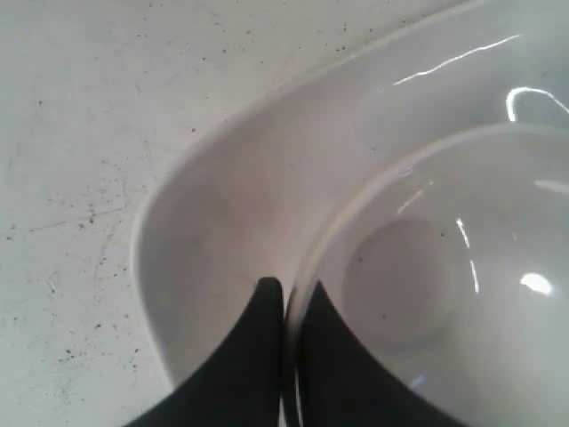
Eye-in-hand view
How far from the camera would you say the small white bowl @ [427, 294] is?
Estimated at 157 millimeters.
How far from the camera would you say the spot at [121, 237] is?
Estimated at 145 millimeters.
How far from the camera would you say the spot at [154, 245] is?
Estimated at 149 millimeters.
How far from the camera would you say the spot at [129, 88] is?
Estimated at 140 millimeters.
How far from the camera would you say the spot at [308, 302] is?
Estimated at 101 millimeters.
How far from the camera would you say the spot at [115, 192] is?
Estimated at 143 millimeters.
